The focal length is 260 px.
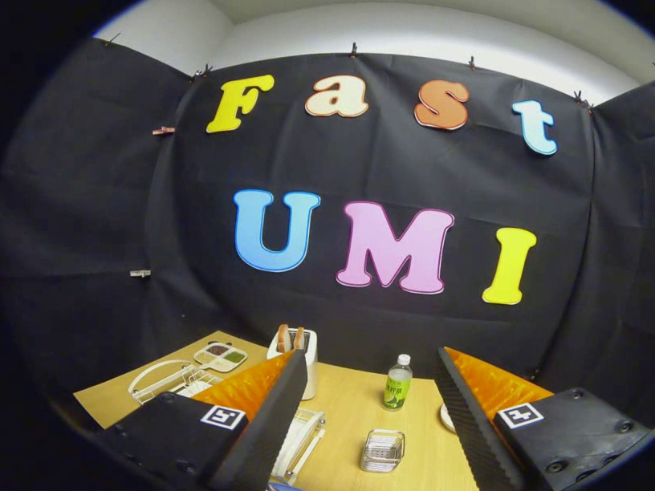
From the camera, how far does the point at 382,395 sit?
62.2 centimetres

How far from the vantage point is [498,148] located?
0.70m

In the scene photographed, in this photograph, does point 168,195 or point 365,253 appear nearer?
point 365,253

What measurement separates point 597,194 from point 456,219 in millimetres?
632

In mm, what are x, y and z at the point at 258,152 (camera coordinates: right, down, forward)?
(-270, -392, 912)

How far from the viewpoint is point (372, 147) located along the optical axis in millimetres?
807

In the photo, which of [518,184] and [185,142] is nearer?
[518,184]

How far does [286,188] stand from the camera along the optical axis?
0.88 meters

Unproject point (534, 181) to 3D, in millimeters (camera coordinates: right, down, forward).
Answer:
(690, -260, 669)

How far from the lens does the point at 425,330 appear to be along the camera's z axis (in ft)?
2.58

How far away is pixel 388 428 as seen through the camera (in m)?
0.47

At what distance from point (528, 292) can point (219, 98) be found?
5.188 ft

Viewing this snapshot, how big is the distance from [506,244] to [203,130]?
1.32 metres

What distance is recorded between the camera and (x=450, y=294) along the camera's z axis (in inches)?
30.07

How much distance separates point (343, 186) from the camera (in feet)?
2.74

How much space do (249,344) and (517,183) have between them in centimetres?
114.6

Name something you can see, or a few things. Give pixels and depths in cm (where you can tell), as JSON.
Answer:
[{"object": "toaster", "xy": [311, 369]}, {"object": "desk", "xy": [345, 410], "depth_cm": 55.6}, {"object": "bottle", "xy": [398, 382], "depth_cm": 51.9}, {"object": "small clear container", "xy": [383, 450]}]

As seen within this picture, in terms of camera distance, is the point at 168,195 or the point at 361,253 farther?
the point at 168,195
